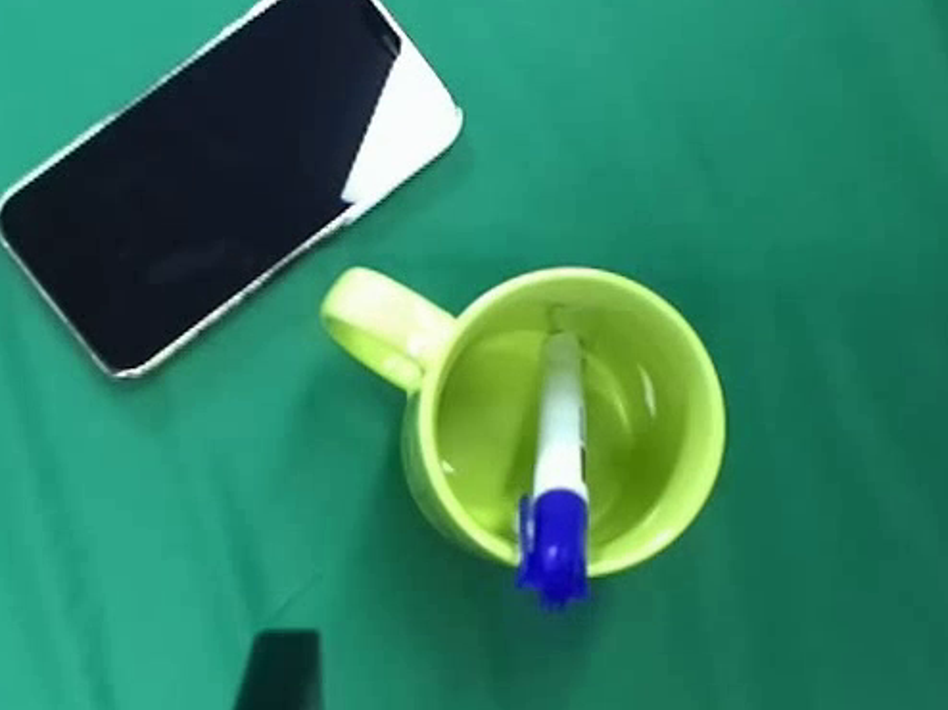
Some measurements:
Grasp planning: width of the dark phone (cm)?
7.3 cm

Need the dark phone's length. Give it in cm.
14.9 cm

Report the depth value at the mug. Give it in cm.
40.9 cm

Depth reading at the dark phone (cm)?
46.6 cm

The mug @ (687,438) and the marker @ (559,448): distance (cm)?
3.8 cm

